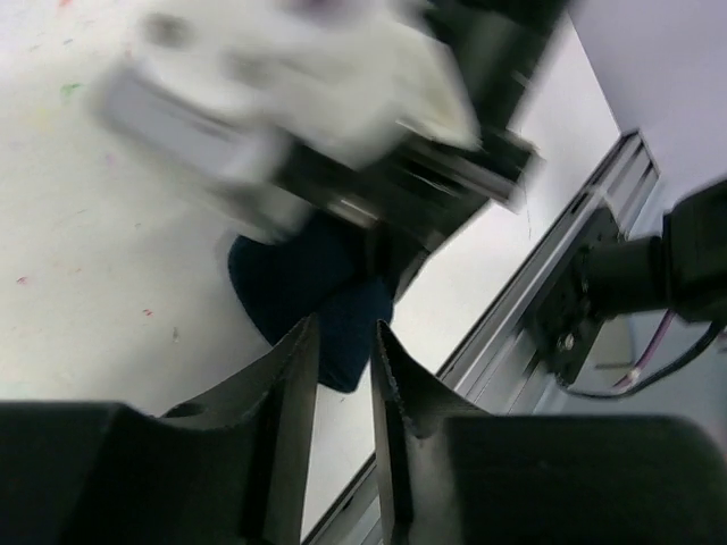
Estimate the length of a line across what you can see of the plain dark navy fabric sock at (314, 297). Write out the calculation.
Physical span ≈ 7.5 cm
Endpoints: (289, 241), (355, 388)
Apparent span = sqrt((355 - 289)^2 + (388 - 241)^2) = 161 px
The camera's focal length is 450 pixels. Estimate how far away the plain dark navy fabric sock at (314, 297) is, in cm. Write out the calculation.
Distance from the camera = focal length * physical span / apparent span = 450 * 7.5 / 161 = 21.0 cm
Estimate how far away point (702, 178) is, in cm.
54.9
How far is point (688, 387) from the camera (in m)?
0.51
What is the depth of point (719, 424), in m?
0.54
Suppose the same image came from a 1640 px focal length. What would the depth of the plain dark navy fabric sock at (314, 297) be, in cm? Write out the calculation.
Distance from the camera = focal length * physical span / apparent span = 1640 * 7.5 / 161 = 76.4 cm
